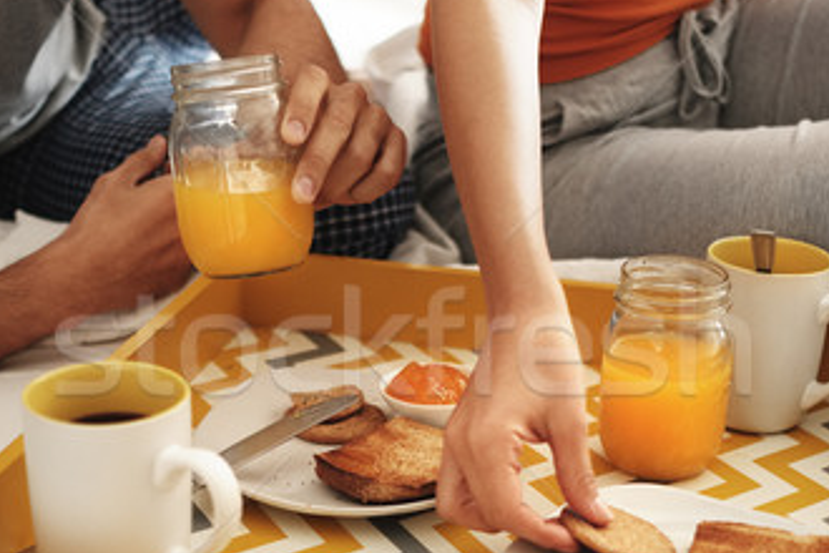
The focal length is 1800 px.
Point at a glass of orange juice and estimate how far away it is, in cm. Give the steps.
Pixel: (234, 169)
Endpoints: (219, 61), (252, 272)
Size in pixels = √((252 - 219)² + (272 - 61)²) = 214 px
Real size ≈ 12.9 cm
Depth = focal length · real size / size in pixels = 1800 · 12.9 / 214 = 108.5 cm
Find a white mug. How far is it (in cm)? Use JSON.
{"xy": [121, 476], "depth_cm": 85.6}
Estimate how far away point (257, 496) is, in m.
0.990
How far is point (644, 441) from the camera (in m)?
1.021
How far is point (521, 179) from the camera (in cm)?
100.8
